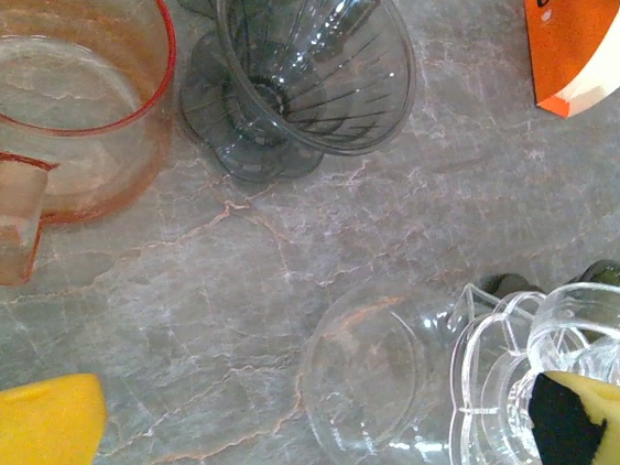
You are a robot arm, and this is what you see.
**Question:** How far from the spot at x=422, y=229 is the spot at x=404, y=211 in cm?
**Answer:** 2.1 centimetres

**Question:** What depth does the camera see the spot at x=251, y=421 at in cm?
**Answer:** 23.3 centimetres

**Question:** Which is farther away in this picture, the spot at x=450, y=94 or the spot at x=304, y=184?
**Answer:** the spot at x=450, y=94

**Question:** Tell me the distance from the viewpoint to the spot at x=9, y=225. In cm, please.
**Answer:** 13.1 centimetres

